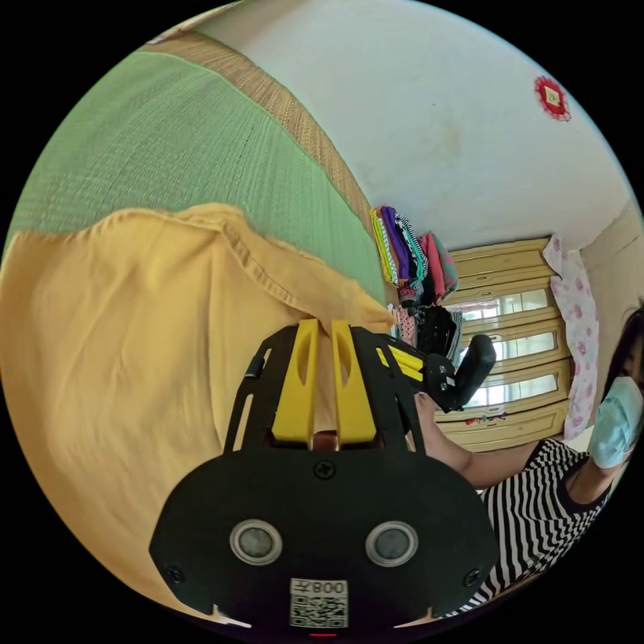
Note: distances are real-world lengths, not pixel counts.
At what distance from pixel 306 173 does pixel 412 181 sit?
0.55 m

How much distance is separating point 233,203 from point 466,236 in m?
1.32

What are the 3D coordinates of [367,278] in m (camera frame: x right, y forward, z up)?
(0.108, 0.466, 0.124)

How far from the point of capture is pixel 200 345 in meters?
0.10

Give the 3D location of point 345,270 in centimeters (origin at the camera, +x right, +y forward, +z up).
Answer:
(3.7, 34.1, 10.5)

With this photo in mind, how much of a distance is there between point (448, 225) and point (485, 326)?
69.0 centimetres

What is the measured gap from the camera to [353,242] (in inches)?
16.09

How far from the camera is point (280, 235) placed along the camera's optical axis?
19.0 centimetres

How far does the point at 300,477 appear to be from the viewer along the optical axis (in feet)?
0.14

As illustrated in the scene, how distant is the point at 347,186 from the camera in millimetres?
448

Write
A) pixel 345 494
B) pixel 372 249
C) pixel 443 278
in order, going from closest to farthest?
1. pixel 345 494
2. pixel 372 249
3. pixel 443 278

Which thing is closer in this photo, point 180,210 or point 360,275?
point 180,210

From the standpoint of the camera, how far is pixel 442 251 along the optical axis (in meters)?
0.83

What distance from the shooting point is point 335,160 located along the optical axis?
39.9 centimetres

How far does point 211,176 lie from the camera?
0.12 metres

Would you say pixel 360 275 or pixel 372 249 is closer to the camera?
pixel 360 275

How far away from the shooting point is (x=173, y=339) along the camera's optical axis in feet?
0.28

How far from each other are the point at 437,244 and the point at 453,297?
0.42m

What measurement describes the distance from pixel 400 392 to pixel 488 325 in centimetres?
136.9

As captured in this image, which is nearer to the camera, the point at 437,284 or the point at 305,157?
the point at 305,157

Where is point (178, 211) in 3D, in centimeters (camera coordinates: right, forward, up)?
(-10.4, 9.5, 8.2)

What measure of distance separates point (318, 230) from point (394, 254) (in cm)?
50.8

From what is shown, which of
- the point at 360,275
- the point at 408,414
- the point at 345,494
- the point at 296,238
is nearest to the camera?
the point at 345,494
